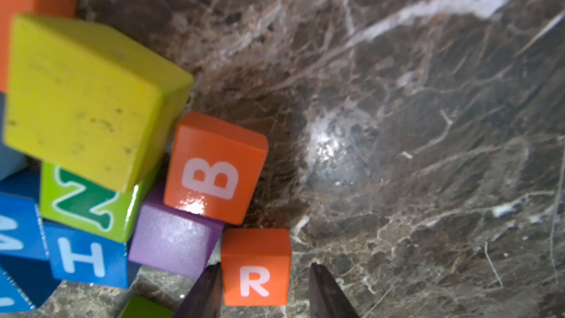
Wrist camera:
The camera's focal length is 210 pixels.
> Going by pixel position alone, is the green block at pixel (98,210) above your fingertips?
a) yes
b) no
a) yes
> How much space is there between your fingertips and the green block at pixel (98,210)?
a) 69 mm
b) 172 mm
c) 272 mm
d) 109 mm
a) 69 mm
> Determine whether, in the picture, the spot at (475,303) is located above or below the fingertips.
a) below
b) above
a) below
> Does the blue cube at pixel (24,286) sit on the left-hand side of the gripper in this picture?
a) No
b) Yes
b) Yes
